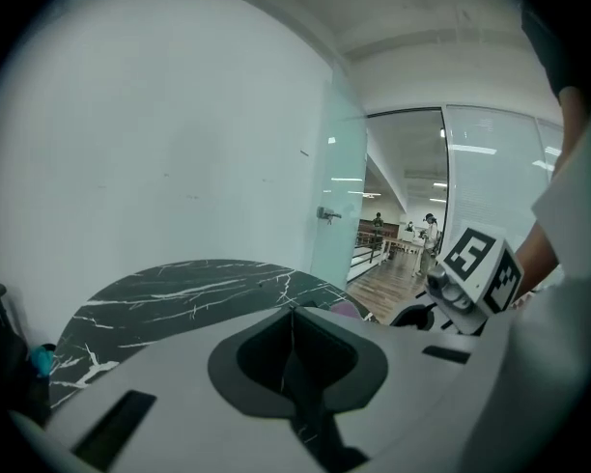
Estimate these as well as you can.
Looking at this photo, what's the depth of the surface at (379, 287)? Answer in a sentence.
Along the camera's viewing axis, the surface at (379, 287) is 240.3 centimetres out.
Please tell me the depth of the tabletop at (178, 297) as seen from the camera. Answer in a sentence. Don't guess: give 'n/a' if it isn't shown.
The tabletop at (178, 297) appears at a camera distance of 31.4 centimetres.
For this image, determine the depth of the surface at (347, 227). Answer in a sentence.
The surface at (347, 227) is at a depth of 151.3 centimetres.
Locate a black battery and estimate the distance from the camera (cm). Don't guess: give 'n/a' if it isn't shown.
n/a
